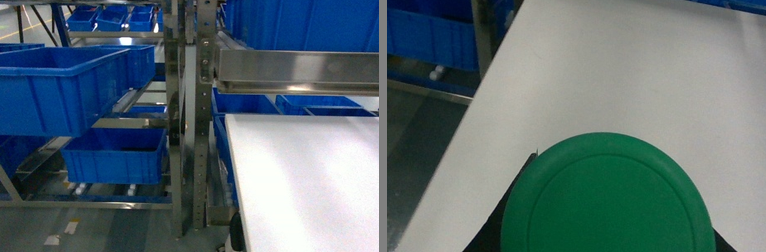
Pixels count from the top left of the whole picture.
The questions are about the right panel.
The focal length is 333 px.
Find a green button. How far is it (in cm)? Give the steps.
Position in the image: (608, 212)
Edge pixels: (506, 207), (705, 207)
Size in the image = 705 - 506 = 199 px
Real size ~ 3.9 cm
Distance from the camera = focal length * real size / size in the image = 333 * 3.9 / 199 = 6.5 cm
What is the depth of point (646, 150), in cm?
6.7
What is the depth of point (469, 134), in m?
0.337
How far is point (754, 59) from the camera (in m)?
0.464
